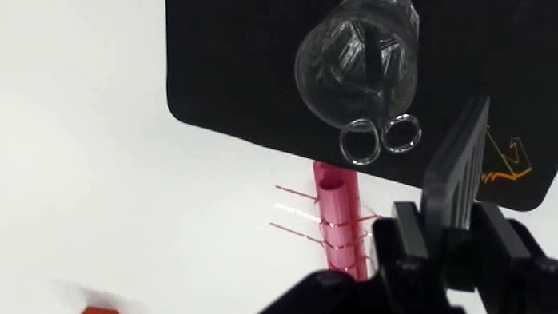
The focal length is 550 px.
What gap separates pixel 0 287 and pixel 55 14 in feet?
1.510

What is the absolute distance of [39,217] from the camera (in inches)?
27.74

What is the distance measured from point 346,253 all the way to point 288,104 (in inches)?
6.72

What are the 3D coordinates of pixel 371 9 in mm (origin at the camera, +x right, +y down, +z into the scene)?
(58, -91, 338)

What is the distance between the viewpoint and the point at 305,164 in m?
0.542

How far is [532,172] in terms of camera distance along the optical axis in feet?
1.541

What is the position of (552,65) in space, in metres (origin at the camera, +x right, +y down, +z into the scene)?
(0.217, -0.073, 0.416)

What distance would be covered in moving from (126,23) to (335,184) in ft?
0.792

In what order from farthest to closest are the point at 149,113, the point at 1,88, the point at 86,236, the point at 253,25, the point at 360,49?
the point at 86,236, the point at 1,88, the point at 149,113, the point at 253,25, the point at 360,49

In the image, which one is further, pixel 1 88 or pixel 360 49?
pixel 1 88

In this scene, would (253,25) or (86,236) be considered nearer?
(253,25)

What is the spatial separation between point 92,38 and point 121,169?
0.490ft

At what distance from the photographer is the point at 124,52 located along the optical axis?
53.4 cm

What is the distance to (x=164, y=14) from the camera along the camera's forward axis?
1.640 feet

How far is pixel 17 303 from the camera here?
32.53 inches

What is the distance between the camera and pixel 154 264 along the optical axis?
691 mm

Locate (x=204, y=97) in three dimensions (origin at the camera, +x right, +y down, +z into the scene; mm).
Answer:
(-70, -56, 534)

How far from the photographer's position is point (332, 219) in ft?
1.764

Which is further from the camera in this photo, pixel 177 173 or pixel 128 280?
pixel 128 280

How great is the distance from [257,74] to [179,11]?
0.085m

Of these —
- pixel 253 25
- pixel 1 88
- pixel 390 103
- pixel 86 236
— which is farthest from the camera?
pixel 86 236

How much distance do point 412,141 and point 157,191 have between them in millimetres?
291

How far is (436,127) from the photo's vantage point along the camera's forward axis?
18.66 inches
